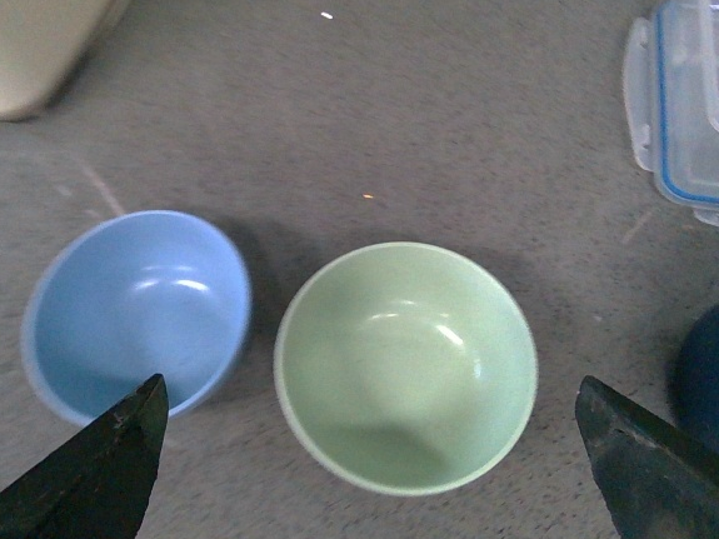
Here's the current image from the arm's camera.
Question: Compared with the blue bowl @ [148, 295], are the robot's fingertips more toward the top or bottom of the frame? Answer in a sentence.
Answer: The robot's fingertips are nearer the bottom of the frame than the blue bowl @ [148, 295].

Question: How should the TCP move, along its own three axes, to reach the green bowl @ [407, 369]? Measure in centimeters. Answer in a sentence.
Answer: In the end effector's own frame, reaching the green bowl @ [407, 369] takes a move of 4.7 cm to the right, 13.9 cm down and 16.7 cm forward.

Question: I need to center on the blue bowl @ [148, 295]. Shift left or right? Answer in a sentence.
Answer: Compared with the jaws, the blue bowl @ [148, 295] is off to the left.

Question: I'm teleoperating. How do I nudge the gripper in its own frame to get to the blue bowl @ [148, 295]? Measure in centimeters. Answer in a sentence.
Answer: The fingertips will meet the blue bowl @ [148, 295] after a gripper-frame move of 12.8 cm to the left, 11.5 cm down and 21.6 cm forward.

